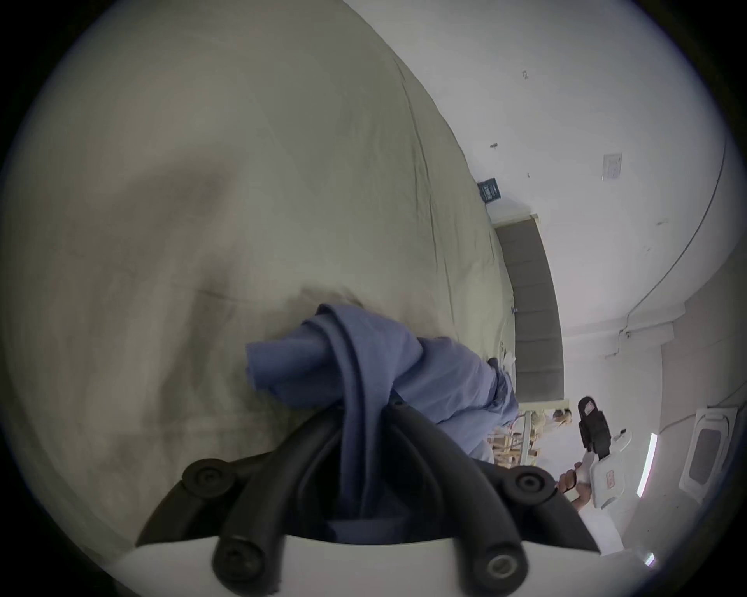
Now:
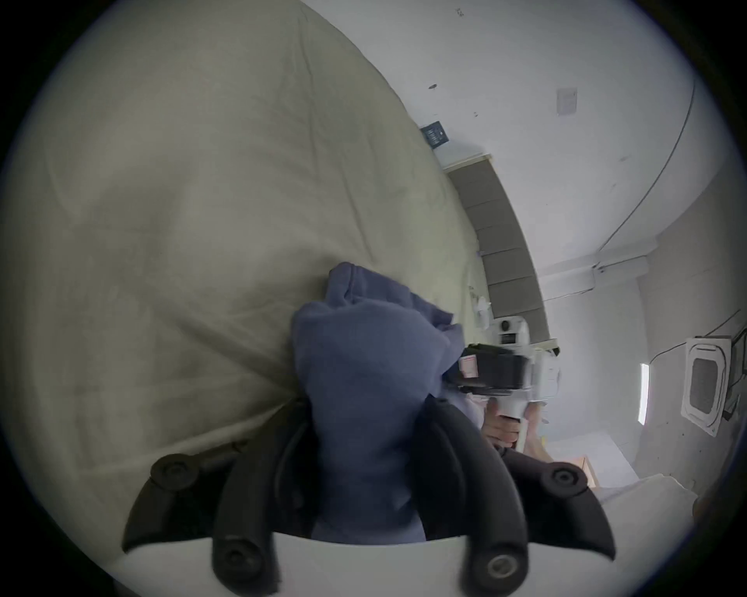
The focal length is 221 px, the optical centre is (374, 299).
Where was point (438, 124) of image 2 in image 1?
[493, 180]
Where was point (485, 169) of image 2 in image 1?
[530, 228]
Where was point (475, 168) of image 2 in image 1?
[520, 226]
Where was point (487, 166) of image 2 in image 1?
[532, 226]
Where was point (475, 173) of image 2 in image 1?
[520, 232]
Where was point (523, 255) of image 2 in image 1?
[553, 316]
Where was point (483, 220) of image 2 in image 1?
[521, 278]
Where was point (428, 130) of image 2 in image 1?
[484, 186]
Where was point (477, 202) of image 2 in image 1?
[518, 260]
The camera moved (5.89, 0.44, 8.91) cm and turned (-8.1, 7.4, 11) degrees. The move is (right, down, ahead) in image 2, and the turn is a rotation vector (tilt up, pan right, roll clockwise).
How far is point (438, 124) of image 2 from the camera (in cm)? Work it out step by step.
Match in image 1: (493, 180)
Lens distortion: too large to triangulate
Estimated depth ≈ 92.4 cm
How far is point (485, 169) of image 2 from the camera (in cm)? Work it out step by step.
Match in image 1: (530, 228)
Lens distortion: too large to triangulate
Estimated depth ≈ 107.9 cm
